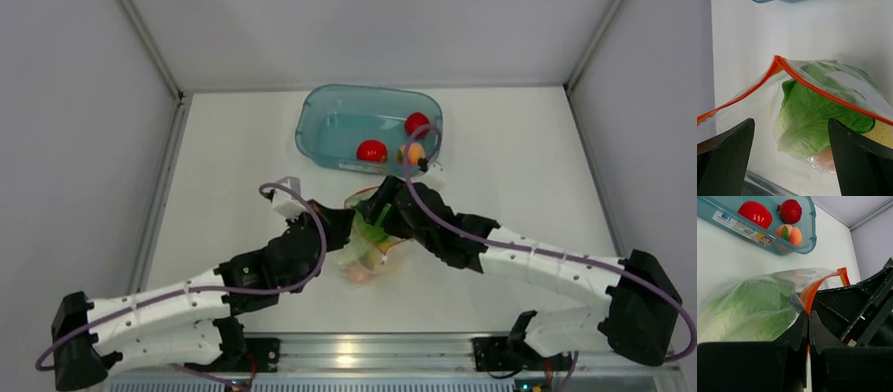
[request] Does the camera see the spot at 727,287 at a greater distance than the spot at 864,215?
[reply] no
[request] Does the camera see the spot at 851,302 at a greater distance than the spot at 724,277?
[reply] no
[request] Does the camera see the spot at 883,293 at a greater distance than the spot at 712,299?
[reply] no
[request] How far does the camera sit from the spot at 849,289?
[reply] 16.6 cm
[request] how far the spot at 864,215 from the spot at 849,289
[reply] 79.2 cm
